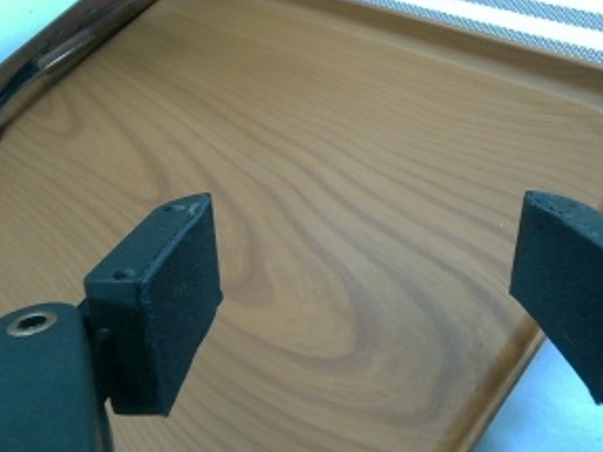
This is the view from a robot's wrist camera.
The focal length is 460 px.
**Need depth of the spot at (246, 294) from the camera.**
180 millimeters

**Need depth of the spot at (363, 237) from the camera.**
175 millimeters

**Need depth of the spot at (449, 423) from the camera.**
132 millimeters

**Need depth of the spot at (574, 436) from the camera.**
122 millimeters

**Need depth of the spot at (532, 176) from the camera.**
164 millimeters

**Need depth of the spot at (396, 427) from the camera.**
137 millimeters

